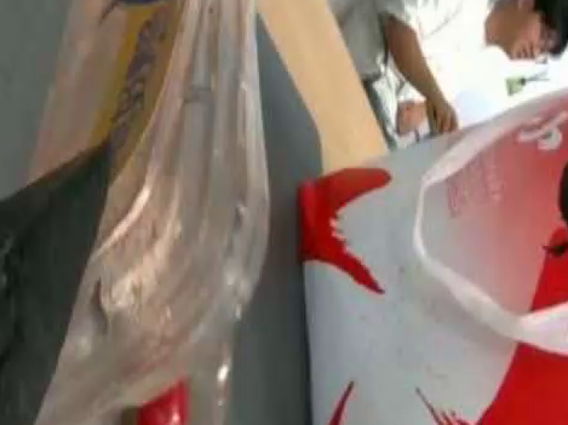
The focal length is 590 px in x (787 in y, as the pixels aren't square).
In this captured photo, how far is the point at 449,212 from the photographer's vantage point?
36.1 cm

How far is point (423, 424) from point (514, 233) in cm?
9.5

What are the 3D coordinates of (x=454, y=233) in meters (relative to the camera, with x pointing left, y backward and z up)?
(-0.102, -0.352, -0.009)

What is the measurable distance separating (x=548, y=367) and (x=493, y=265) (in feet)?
0.172

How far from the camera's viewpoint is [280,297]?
41.3cm

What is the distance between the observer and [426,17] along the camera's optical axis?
202.6cm

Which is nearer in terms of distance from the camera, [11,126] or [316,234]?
[11,126]

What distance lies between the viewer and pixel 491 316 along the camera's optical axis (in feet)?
0.960

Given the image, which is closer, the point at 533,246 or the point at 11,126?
the point at 11,126

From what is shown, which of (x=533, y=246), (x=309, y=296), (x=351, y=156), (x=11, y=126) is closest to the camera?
(x=11, y=126)

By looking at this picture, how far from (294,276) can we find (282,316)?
41 millimetres

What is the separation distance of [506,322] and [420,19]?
185.7 cm

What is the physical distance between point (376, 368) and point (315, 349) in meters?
0.062

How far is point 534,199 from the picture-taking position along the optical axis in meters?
0.333

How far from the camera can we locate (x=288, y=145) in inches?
19.81

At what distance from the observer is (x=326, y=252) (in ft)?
1.452

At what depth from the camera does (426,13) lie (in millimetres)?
2026

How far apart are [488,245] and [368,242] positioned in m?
0.096

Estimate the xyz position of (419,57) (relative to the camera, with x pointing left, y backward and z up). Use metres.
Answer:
(-0.459, -1.972, 0.394)

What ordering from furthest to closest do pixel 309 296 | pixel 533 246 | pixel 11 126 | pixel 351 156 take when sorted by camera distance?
pixel 351 156
pixel 309 296
pixel 533 246
pixel 11 126

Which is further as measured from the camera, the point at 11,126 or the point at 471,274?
the point at 471,274

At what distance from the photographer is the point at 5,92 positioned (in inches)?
8.56

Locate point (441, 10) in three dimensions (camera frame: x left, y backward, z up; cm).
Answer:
(-55.1, -203.4, 53.1)
